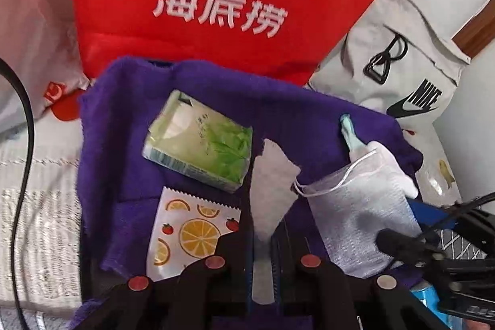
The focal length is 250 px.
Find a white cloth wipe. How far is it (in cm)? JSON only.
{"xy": [268, 182], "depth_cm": 12.2}
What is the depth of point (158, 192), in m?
0.158
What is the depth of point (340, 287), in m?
0.064
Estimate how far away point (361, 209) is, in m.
0.190
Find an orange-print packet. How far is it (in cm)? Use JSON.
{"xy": [184, 230], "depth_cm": 14.5}
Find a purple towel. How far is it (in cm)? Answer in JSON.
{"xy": [124, 153], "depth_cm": 15.8}
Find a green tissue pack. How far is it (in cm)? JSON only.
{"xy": [200, 141], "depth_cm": 16.6}
